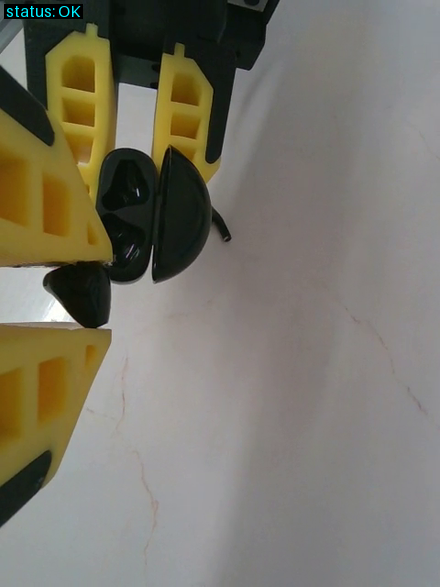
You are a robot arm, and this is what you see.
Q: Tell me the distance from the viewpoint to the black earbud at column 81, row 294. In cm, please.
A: Approx. 8.1 centimeters
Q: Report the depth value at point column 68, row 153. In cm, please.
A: Approx. 6.9 centimeters
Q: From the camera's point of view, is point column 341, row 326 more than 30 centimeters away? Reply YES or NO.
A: NO
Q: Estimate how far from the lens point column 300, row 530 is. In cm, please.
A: Approx. 19.1 centimeters
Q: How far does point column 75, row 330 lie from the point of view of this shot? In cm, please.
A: Approx. 7.2 centimeters
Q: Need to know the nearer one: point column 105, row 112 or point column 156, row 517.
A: Point column 105, row 112
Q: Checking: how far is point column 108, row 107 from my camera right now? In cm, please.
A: Approx. 12.3 centimeters
